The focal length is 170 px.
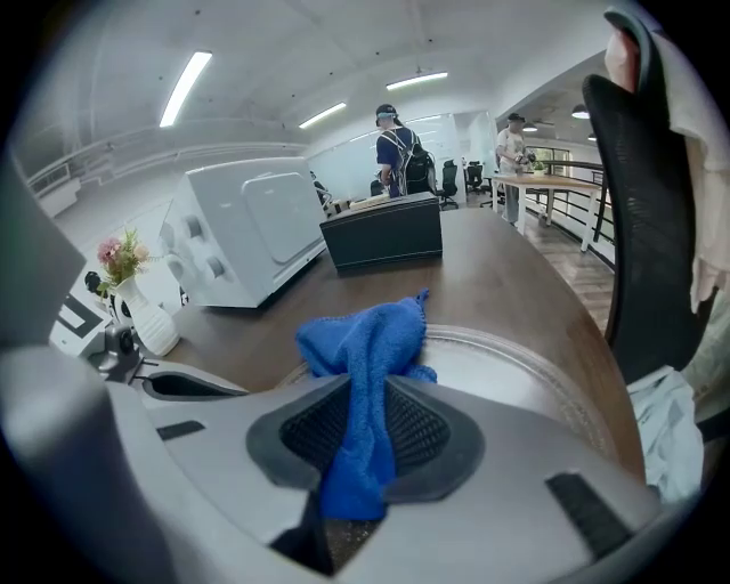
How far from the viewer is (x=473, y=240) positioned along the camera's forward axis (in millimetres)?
296

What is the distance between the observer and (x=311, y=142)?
3.778 meters

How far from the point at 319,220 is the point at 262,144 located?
15.653 ft

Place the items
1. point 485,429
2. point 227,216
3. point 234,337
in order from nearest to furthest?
point 485,429 → point 227,216 → point 234,337

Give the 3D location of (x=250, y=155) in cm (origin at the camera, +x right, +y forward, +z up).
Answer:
(-280.9, 299.3, 323.1)

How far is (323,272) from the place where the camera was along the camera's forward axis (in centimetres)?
35.7

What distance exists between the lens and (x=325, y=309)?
0.788 ft

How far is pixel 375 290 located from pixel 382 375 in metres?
0.152

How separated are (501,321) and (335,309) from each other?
196 mm

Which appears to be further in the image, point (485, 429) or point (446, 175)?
point (446, 175)

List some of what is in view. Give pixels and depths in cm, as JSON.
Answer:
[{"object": "plate", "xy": [513, 371], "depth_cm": 9.2}, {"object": "cloth", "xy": [363, 348], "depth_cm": 11.1}]

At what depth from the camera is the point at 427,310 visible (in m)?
0.184

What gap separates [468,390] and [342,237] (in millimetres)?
280

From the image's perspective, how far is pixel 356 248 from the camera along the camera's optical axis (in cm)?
30.2

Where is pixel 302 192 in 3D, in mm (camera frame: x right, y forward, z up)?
(-154, 360, 233)

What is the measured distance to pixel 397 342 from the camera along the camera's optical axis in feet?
0.377

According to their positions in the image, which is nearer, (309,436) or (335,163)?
(309,436)

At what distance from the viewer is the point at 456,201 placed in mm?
3810
